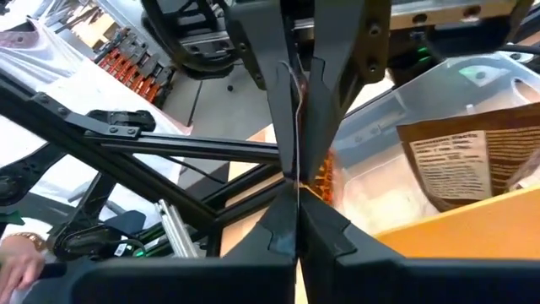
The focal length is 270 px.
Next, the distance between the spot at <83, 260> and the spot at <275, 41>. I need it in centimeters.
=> 53.8
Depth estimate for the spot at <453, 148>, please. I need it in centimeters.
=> 16.8
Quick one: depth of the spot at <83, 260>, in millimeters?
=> 474
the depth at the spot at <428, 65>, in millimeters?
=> 277
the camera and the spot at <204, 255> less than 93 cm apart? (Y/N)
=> Y.
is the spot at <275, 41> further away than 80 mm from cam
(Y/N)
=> Y.
